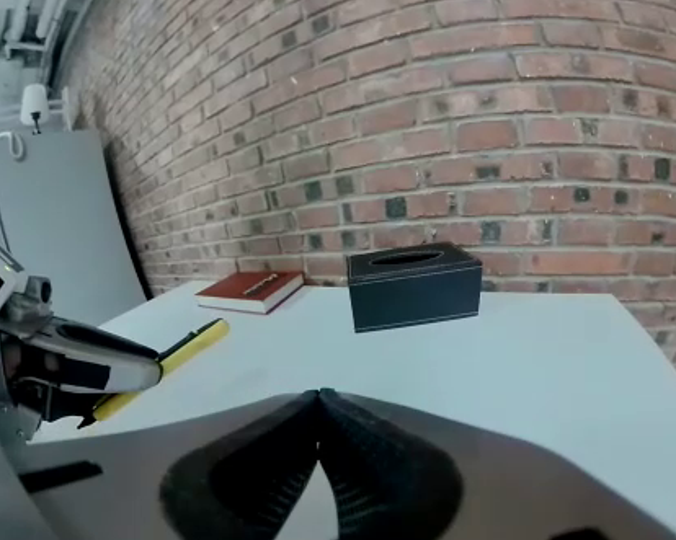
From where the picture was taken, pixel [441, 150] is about 39.7 centimetres away.
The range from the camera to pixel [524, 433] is 17.4 centimetres.
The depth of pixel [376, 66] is 37.7 centimetres.
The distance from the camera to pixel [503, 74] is 30.4 centimetres.
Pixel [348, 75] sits 40.1 centimetres from the camera.
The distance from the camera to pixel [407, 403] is 24.4 centimetres.
